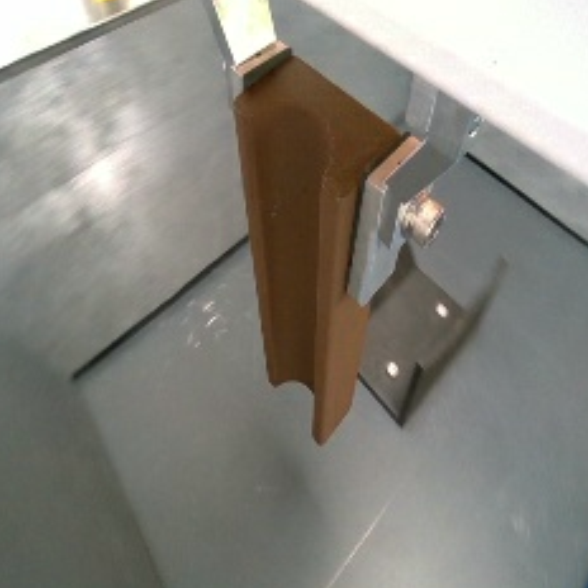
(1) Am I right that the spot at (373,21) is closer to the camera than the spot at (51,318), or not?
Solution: yes
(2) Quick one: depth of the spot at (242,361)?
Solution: Approximately 37.9 cm.
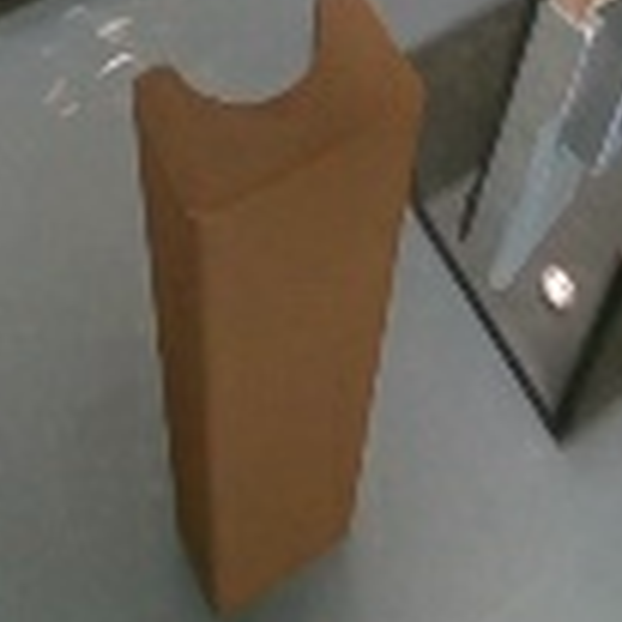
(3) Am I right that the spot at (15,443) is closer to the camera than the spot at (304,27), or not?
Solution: yes
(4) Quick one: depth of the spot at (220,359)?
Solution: Approximately 19.1 cm.
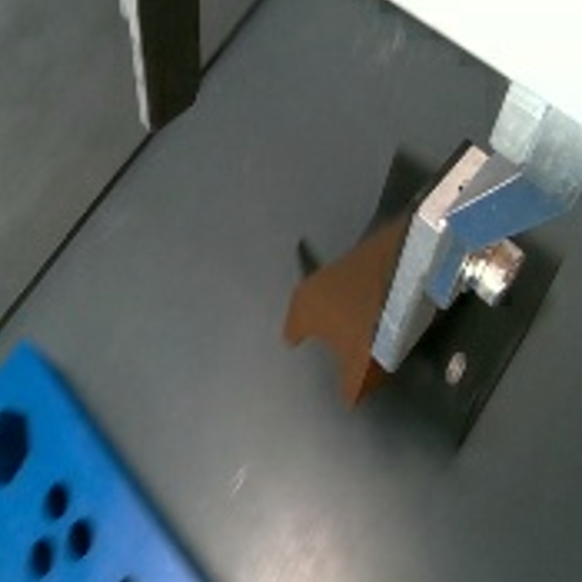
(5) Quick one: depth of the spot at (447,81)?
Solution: Approximately 44.3 cm.
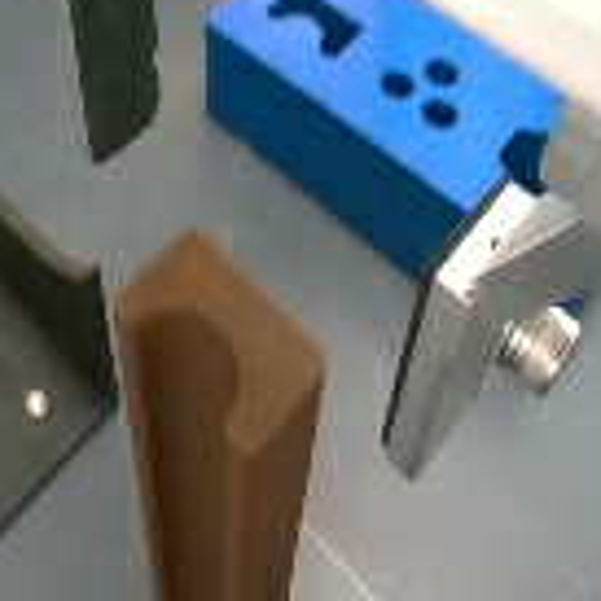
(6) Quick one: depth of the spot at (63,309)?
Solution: Approximately 29.8 cm.
